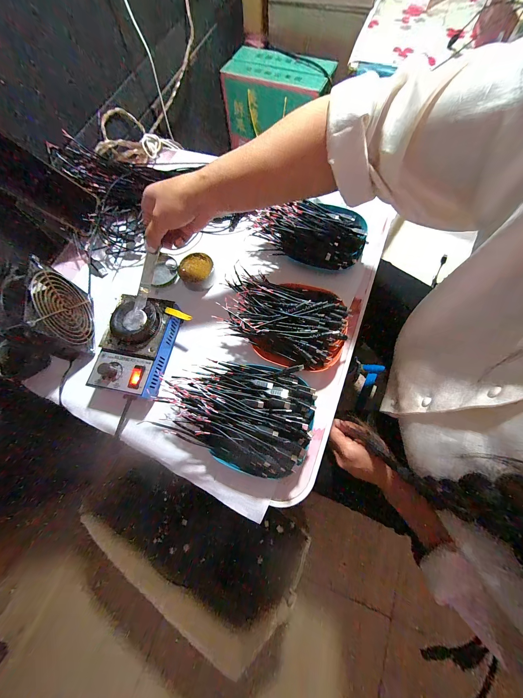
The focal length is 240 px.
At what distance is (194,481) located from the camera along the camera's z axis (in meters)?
0.330

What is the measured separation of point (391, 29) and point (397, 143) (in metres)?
0.790

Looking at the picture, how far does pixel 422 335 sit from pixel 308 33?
3.562 ft

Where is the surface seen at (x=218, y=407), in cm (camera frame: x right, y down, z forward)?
(-5.4, 7.4, 30.1)

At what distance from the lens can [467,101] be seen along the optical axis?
0.621ft

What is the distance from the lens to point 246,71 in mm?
722

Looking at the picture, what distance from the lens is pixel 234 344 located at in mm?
389

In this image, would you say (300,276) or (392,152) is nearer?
(392,152)

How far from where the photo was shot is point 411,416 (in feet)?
0.949

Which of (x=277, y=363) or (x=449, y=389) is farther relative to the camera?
(x=277, y=363)

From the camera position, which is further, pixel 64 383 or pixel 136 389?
pixel 64 383

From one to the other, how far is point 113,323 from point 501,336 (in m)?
0.449

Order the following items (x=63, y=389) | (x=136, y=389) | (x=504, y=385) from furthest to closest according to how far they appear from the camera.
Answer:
1. (x=63, y=389)
2. (x=136, y=389)
3. (x=504, y=385)

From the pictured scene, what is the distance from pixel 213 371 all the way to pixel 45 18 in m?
0.697

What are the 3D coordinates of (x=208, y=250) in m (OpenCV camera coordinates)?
(-0.108, -0.202, 0.488)

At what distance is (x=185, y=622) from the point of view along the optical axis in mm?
433

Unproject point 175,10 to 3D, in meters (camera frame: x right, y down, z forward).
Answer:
(-0.217, -0.859, 0.606)

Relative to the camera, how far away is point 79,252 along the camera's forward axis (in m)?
0.458

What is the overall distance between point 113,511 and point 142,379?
0.413 meters

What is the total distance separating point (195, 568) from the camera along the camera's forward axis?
0.521 meters

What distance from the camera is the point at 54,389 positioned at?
0.375 meters

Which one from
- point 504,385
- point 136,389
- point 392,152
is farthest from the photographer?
point 136,389

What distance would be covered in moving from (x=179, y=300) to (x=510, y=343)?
1.451ft
